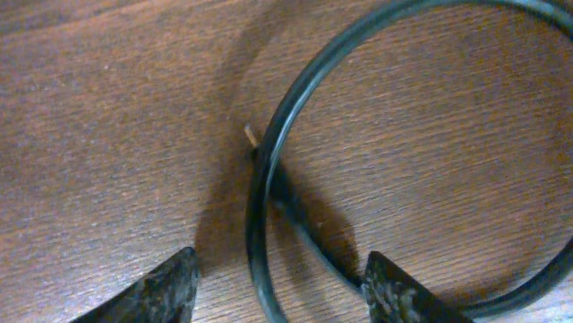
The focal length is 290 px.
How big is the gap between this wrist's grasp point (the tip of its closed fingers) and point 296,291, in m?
0.015

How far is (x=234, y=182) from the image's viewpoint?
0.324 ft

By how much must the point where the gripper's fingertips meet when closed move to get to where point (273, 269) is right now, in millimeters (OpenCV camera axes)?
(-4, 4, 7)

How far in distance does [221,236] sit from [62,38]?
3.22 inches

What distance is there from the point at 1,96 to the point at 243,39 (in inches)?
3.13

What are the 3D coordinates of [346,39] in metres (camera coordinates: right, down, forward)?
(0.018, -0.039, 0.092)

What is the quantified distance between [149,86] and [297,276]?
0.082 meters

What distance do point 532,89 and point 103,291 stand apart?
0.544 feet

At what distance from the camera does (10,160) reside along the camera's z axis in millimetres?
94

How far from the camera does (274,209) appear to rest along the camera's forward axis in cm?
10.0

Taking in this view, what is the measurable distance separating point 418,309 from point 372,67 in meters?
0.073

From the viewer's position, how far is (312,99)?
9.8 cm

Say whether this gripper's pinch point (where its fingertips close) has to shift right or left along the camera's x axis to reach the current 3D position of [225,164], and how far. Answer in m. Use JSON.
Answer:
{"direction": "left", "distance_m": 0.020}

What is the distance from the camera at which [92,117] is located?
3.71 inches

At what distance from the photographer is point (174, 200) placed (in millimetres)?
98

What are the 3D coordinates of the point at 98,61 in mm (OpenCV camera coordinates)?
(-61, -32, 93)

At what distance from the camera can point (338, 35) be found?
9.4 centimetres

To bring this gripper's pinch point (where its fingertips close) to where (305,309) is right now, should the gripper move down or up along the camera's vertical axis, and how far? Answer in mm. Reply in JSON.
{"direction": "down", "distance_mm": 19}

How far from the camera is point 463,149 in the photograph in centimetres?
10.2

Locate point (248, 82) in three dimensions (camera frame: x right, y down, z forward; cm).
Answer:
(-1.3, -2.6, 9.6)

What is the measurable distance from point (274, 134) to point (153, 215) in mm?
50

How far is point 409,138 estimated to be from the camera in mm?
101
